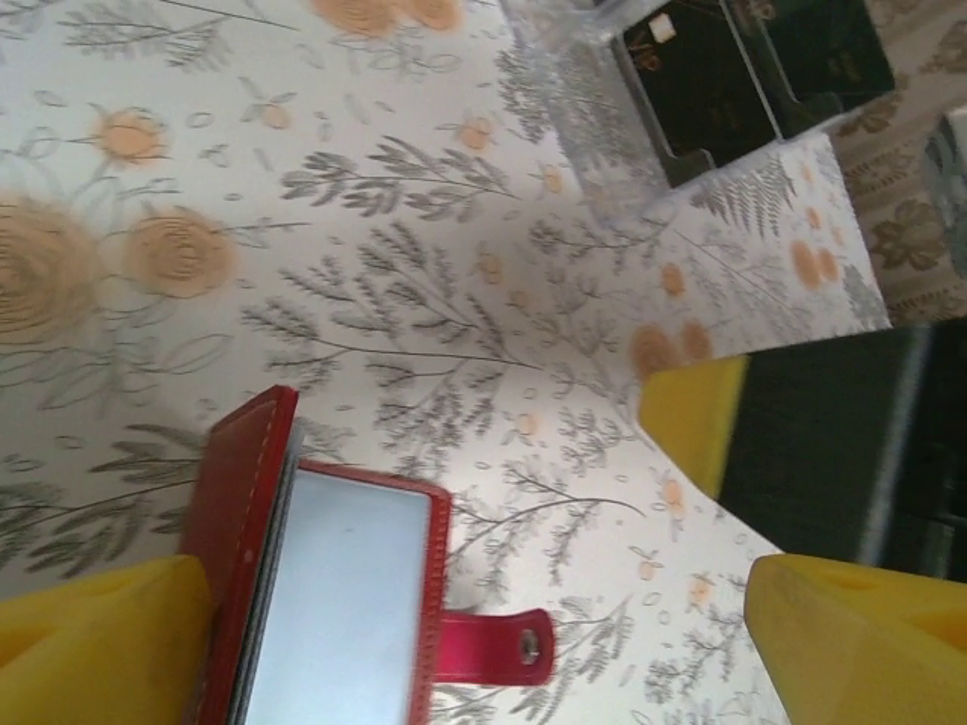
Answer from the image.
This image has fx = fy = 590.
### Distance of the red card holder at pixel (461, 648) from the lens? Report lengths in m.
0.188

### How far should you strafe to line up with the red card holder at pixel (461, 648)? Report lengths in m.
left 0.011

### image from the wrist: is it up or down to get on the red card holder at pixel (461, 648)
down

